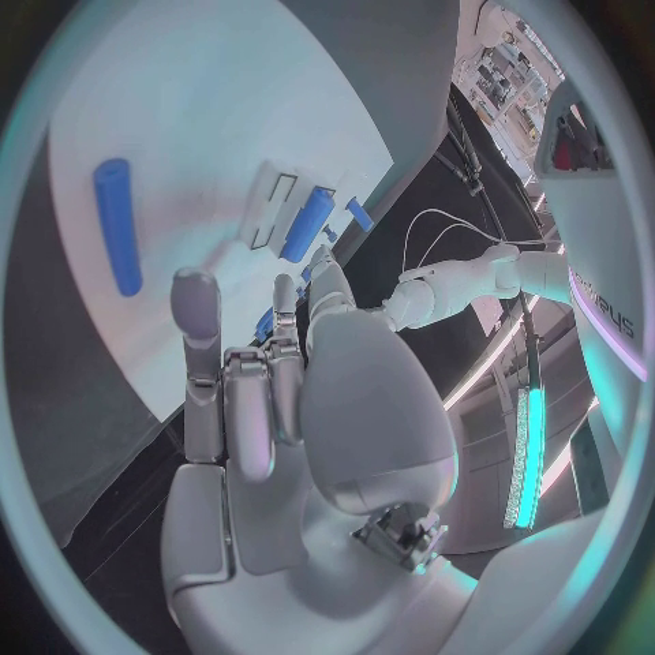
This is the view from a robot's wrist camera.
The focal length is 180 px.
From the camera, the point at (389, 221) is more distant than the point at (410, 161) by 0.342m.
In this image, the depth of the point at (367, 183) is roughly 0.244m.
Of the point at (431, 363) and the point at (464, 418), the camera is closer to the point at (431, 363).
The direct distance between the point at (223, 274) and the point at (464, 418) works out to 3.496m.
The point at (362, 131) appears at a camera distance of 0.133m.
